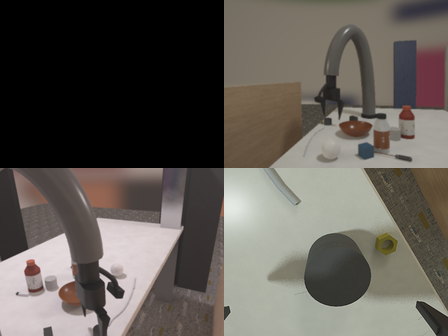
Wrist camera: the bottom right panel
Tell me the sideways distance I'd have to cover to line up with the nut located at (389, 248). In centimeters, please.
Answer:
Right 4.6 cm.
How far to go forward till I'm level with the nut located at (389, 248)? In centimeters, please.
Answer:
3.0 cm.
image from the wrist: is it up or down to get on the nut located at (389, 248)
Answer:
Up.
